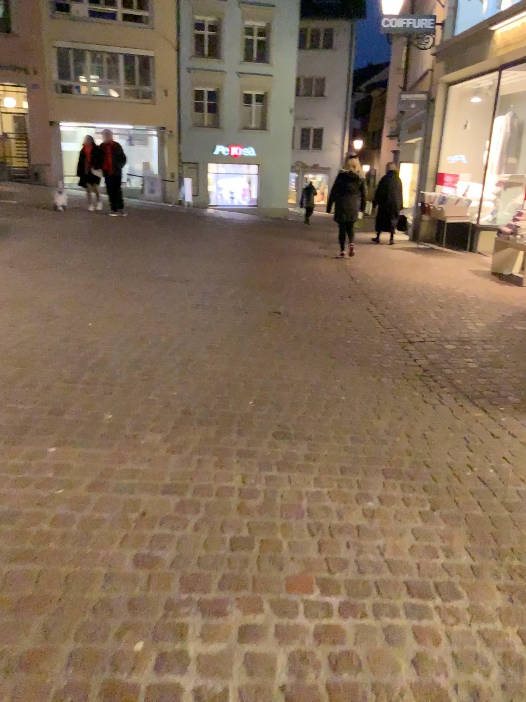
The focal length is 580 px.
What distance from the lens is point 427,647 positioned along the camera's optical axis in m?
1.65

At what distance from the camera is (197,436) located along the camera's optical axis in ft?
9.32

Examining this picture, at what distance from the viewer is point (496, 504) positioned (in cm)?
242

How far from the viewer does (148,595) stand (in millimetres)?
1786

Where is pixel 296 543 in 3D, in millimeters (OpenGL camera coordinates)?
(121, -712, -2082)

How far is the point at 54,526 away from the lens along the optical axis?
2.07 m

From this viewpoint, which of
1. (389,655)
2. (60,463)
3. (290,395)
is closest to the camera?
(389,655)

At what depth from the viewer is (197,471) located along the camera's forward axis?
2.51 metres

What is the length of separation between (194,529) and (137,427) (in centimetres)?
88

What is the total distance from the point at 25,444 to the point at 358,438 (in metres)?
1.59

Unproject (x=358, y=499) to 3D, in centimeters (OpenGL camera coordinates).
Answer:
(40, -64, -239)

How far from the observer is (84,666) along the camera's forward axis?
4.99 feet

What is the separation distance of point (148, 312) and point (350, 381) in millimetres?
1844

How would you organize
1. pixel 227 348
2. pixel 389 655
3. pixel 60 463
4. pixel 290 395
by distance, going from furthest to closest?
pixel 227 348 > pixel 290 395 > pixel 60 463 > pixel 389 655

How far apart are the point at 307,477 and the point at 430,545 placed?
603mm

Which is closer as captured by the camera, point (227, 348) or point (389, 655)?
point (389, 655)

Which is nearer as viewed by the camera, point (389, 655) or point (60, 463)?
point (389, 655)

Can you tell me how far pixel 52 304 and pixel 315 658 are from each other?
371cm

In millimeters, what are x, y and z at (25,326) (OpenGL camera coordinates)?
(-1678, 120, -4125)

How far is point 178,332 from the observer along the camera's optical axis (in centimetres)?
438

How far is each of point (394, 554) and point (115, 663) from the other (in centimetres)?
101

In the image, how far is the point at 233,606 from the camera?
1.76m

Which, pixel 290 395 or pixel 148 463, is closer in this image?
pixel 148 463
